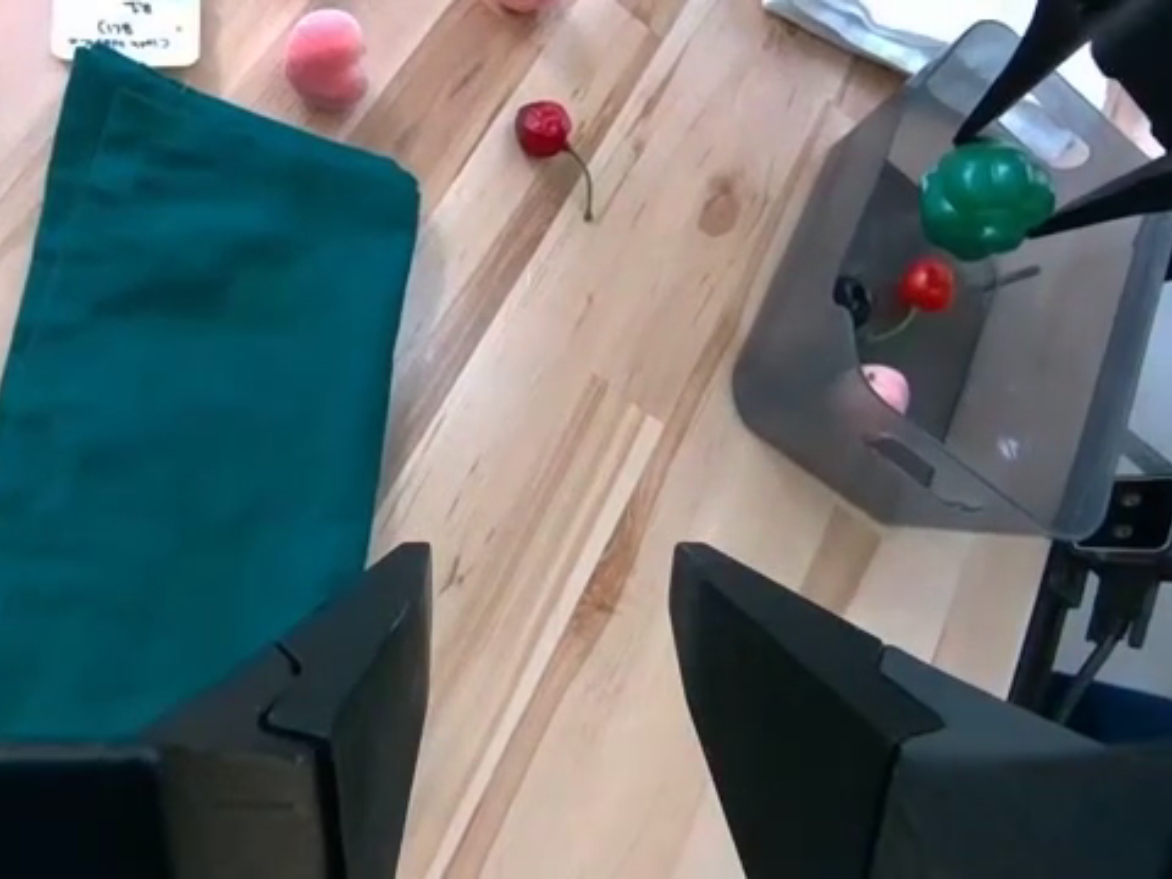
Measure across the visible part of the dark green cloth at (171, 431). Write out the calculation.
True size ≈ 12.4 cm
Edge pixels: (0, 389), (376, 482)
Apparent size = √((376 − 0)² + (482 − 389)²) = 387 px
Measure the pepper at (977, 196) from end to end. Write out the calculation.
True size ≈ 4.6 cm
Edge pixels: (942, 161), (1022, 241)
Apparent size = √((1022 − 942)² + (241 − 161)²) = 113 px
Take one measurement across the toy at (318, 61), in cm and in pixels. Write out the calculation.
True size ≈ 2.7 cm
Edge pixels: (286, 61), (360, 61)
Apparent size = 360 − 286 = 74 px
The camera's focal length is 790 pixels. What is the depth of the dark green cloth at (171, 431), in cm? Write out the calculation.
Depth = focal length × true size ÷ apparent size = 790 × 12.4 ÷ 387 = 25.3 cm
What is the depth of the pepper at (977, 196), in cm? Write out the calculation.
Depth = focal length × true size ÷ apparent size = 790 × 4.6 ÷ 113 = 32.2 cm
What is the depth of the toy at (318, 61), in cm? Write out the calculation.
Depth = focal length × true size ÷ apparent size = 790 × 2.7 ÷ 74 = 28.8 cm
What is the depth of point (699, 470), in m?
0.348
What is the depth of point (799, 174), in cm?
39.8
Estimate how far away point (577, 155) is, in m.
0.352
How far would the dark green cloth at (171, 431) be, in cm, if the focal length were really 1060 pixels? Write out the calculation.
Depth = focal length × true size ÷ apparent size = 1060 × 12.4 ÷ 387 = 34.0 cm
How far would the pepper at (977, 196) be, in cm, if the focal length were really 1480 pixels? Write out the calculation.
Depth = focal length × true size ÷ apparent size = 1480 × 4.6 ÷ 113 = 60.2 cm
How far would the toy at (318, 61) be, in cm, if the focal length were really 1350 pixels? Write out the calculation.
Depth = focal length × true size ÷ apparent size = 1350 × 2.7 ÷ 74 = 49.3 cm
